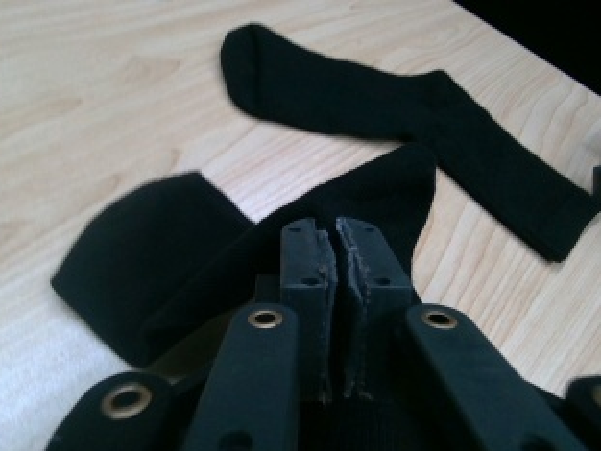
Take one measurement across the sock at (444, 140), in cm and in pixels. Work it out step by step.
True size ≈ 25.8 cm
Edge pixels: (227, 35), (595, 214)
Size in pixels = √((595 - 227)² + (214 - 35)²) = 409 px
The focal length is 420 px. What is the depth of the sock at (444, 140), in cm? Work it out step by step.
Depth = focal length · true size / size in pixels = 420 · 25.8 / 409 = 26.5 cm
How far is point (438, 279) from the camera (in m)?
0.208
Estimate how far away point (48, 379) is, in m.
0.146
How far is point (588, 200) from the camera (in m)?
0.261
